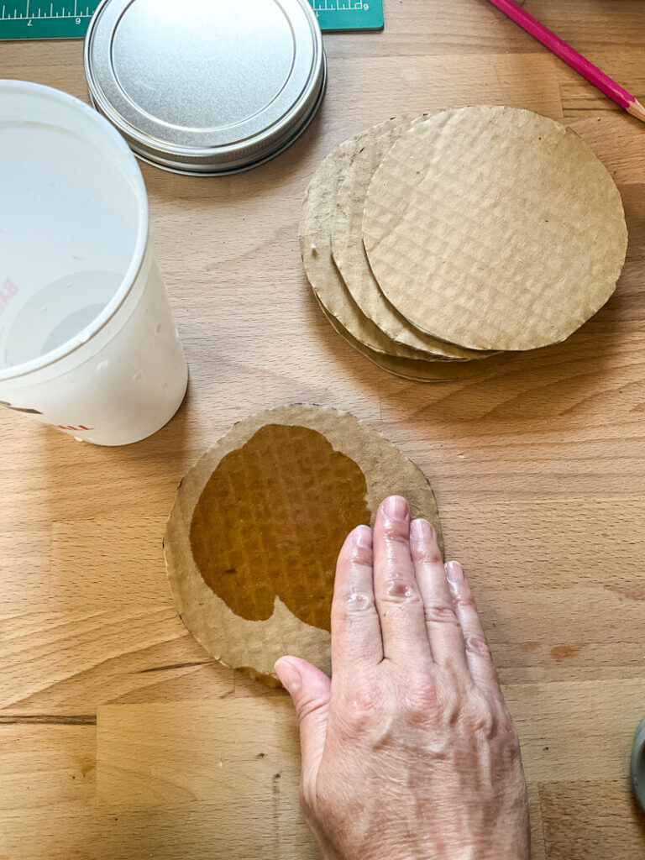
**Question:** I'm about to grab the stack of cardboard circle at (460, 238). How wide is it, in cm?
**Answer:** Just about 13.0 cm.

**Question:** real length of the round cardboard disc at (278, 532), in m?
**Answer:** 0.108 m or so.

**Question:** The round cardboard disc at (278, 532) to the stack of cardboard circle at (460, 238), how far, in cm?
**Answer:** Close to 13.9 cm.

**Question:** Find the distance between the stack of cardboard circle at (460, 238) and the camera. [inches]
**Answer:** Looks like 16.9 in.

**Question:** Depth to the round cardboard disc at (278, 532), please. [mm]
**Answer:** About 419 mm.

